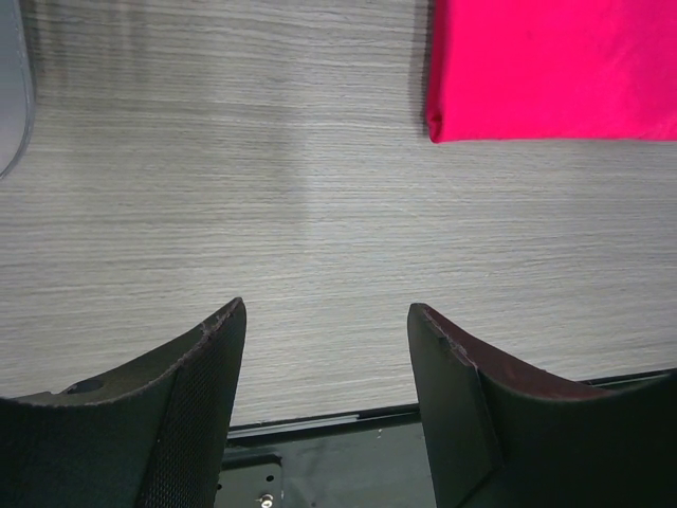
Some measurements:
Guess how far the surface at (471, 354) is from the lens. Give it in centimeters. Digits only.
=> 9
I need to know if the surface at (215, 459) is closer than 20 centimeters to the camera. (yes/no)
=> Yes.
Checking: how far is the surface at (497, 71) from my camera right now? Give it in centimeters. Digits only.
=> 25
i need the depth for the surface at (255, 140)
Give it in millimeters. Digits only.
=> 254
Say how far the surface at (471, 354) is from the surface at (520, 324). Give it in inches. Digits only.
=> 12
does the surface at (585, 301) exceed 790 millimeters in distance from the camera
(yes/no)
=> No.
